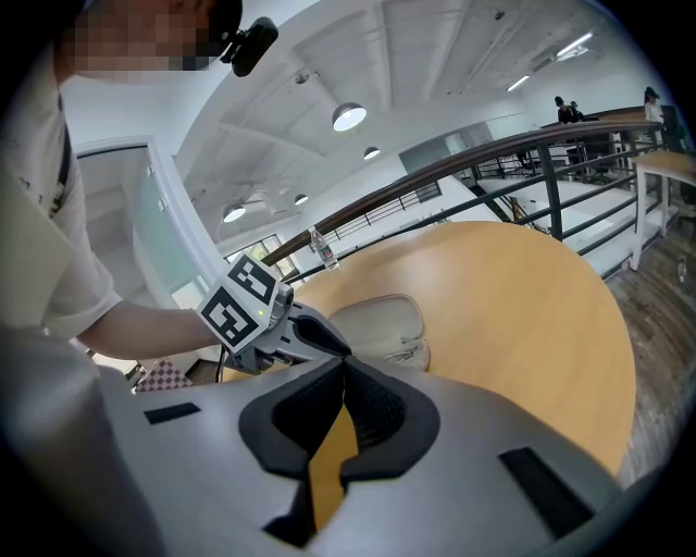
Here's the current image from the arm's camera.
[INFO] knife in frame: no
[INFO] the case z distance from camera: 0.8 feet
